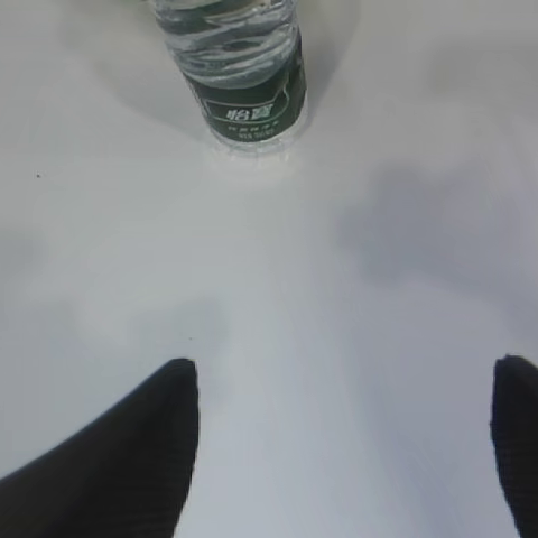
Q: Tell me how far the end effector's fingertips are from the bottle. No need to be exact.
A: Distance is 17 centimeters.
Q: How far vertically does the dark green label sit from the gripper's forward line, in the gripper's own frame? No need to be exact.
A: Moving 4 centimeters up aligns it.
Q: How far does the TCP still need to travel forward to reach the level of the dark green label? No need to be exact.
A: Roughly 18 centimeters.
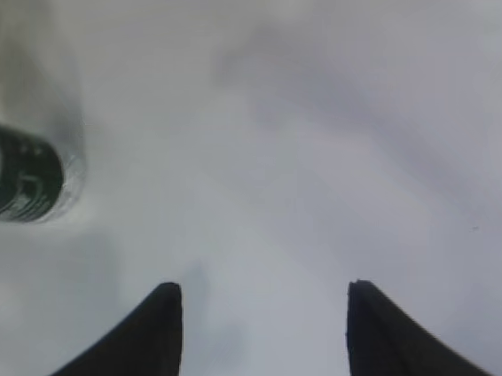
Q: Tell me how far the end effector's fingertips are from the dark green label. No need to be exact.
A: Distance is 19 centimeters.
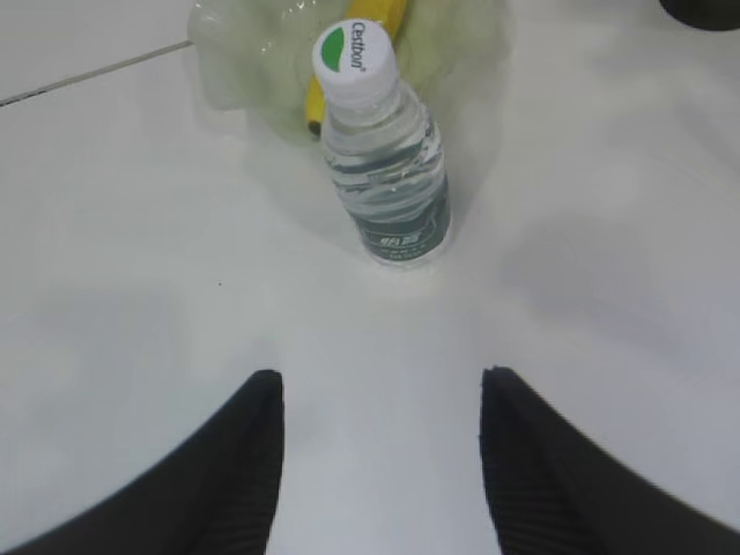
Q: Tell me how far the end effector's fingertips are from the bottle @ <382, 139>. No need to be exact.
A: Distance is 16 centimeters.
